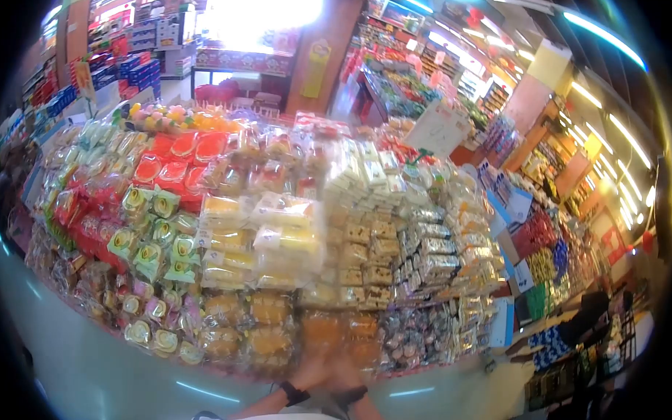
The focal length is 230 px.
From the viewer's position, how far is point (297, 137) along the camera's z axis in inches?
48.72

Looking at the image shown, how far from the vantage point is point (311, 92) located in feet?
7.167

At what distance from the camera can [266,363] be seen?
1.601 feet

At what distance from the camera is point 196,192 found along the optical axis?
0.569 m

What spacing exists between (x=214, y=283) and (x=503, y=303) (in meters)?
1.212

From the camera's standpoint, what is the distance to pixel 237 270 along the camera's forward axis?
1.775ft

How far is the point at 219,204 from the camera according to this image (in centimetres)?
52.2

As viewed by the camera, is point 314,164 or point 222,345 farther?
point 314,164

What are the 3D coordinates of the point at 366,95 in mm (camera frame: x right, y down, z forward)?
(524, -1917, 3421)

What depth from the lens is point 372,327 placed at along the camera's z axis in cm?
70.0

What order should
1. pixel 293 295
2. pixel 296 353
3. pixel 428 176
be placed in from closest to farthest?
pixel 296 353
pixel 293 295
pixel 428 176

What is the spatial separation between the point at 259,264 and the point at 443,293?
0.606 m

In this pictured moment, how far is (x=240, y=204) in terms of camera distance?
554 mm

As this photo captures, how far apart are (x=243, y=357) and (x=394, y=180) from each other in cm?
70.8

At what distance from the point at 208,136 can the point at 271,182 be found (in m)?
0.328

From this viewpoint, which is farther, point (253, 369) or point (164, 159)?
point (164, 159)

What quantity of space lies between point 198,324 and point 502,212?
134.2 cm

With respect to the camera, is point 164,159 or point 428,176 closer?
point 164,159

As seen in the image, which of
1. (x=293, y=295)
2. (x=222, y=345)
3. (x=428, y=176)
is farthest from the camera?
(x=428, y=176)

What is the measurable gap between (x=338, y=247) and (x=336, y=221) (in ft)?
0.269

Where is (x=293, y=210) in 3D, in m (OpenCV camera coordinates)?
(-0.104, 0.002, 0.545)

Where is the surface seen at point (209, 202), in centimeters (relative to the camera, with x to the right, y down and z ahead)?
(-33.0, -2.0, 52.1)

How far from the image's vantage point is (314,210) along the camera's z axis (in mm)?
570
